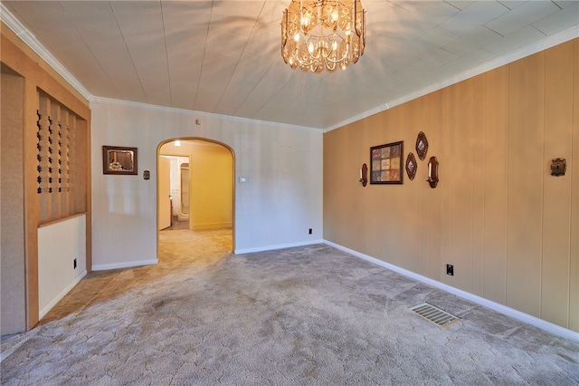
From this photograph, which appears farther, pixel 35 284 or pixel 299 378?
pixel 35 284

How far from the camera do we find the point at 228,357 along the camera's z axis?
5.90 ft

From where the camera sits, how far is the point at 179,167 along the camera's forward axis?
952 centimetres

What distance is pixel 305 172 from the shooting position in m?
5.21

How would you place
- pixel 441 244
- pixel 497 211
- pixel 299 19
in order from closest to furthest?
1. pixel 299 19
2. pixel 497 211
3. pixel 441 244

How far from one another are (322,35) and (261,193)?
10.5 feet

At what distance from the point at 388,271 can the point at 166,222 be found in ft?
22.2

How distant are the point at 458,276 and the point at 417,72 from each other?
240cm

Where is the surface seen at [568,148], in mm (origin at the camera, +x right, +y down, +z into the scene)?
(2325, -373, 2006)

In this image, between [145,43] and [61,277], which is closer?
[145,43]

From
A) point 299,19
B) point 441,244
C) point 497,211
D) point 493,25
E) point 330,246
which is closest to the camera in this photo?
point 299,19

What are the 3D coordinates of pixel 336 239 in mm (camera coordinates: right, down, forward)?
(973, 955, 4934)

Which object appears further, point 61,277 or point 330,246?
point 330,246

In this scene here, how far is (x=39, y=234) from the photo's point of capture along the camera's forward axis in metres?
2.28

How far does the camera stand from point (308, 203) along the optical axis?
5250 mm

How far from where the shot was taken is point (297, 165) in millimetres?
5129

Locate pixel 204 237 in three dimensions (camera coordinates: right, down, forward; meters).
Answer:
(-2.18, 1.14, 6.14)

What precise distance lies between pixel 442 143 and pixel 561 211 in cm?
126

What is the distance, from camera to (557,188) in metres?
2.07

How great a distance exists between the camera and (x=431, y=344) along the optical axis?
6.36ft

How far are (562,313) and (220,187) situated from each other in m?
7.43

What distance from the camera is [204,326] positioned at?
2193 mm

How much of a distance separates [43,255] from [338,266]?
11.7 feet
